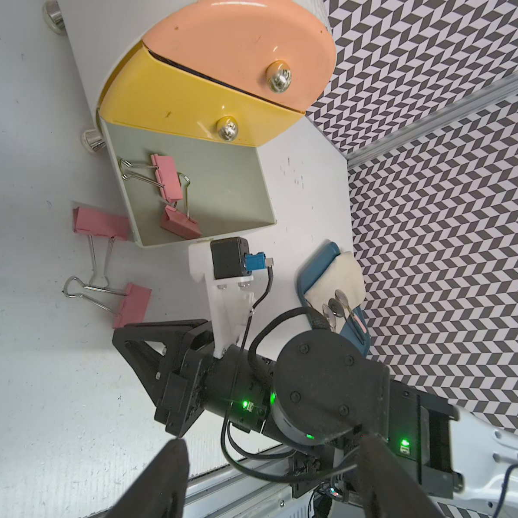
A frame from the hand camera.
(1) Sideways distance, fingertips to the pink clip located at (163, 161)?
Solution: Left: 119 millimeters
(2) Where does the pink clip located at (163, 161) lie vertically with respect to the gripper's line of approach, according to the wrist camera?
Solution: Up: 45 millimeters
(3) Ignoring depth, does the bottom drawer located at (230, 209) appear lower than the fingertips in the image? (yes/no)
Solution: No
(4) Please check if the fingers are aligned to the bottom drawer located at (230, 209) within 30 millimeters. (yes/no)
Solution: No
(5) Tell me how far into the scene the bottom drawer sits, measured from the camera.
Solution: Approximately 424 millimeters
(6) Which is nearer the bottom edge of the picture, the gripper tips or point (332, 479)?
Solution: Point (332, 479)
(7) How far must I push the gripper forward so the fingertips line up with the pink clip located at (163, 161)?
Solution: Approximately 332 millimeters
